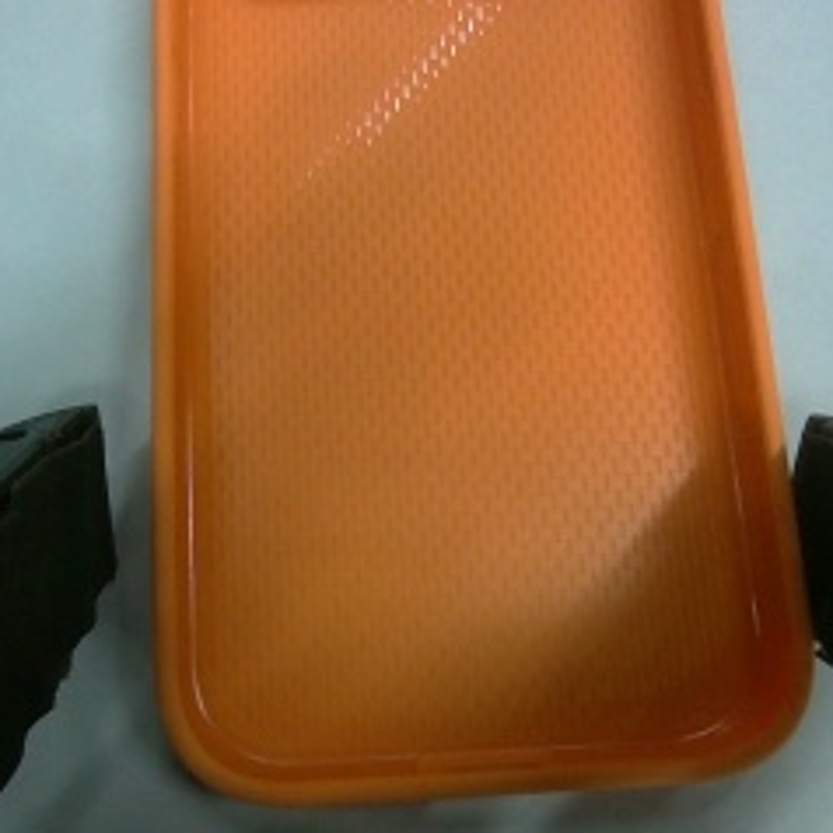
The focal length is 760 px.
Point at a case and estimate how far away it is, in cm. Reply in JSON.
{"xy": [456, 404], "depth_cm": 10.1}
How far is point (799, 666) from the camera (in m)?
0.09
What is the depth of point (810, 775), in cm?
9.3
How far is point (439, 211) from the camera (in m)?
0.11
